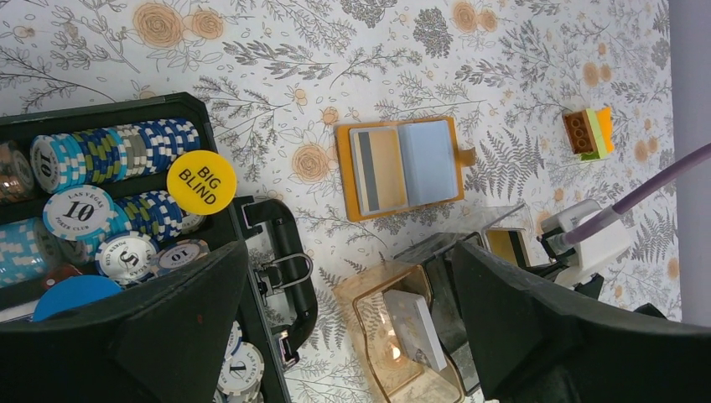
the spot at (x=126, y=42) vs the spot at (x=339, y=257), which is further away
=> spot at (x=339, y=257)
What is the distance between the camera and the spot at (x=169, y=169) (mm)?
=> 274
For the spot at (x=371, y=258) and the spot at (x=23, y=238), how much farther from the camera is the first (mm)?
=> 181
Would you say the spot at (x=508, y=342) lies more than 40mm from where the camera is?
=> Yes
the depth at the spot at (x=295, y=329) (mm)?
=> 335
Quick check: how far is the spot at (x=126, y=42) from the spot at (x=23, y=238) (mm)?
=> 180
